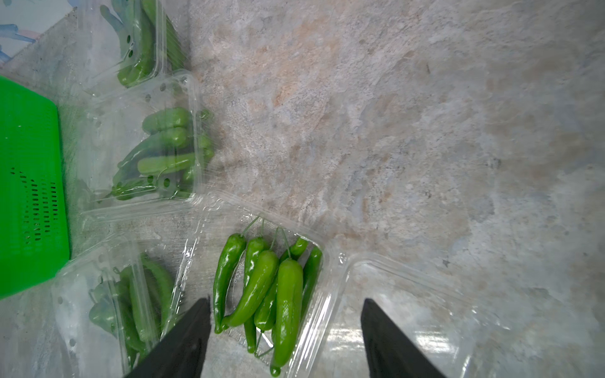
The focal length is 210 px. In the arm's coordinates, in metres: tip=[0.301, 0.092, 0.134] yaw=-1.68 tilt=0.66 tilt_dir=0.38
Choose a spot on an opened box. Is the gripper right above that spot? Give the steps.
Opened box: at (409, 310)
Spot straight below the gripper: (333, 257)
Error right in the picture ≈ 0.066 m
Error up in the picture ≈ -0.038 m
Picture right, in the arm's axes = (cos(yaw), sin(yaw)) = (cos(-1.68), sin(-1.68)) = (-0.109, -0.994)
Picture up, in the arm's axes = (-sin(yaw), cos(yaw)) = (0.994, -0.109)
Move = error right × picture right + error up × picture up = 0.066 × (-0.109, -0.994) + (-0.038) × (0.994, -0.109) = (-0.045, -0.061) m
New position = tip + move = (0.301, 0.092) + (-0.045, -0.061) = (0.256, 0.031) m
Length of the move = √((-0.045)² + (-0.061)²) = 0.076 m
Lined up (within 0.02 m)? 0.076 ≥ 0.02, so no
